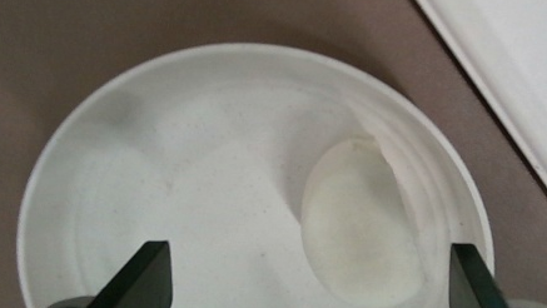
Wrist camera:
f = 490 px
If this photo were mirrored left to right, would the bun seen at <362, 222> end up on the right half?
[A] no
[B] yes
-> A
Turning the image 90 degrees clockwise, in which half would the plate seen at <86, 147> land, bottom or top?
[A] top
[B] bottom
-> A
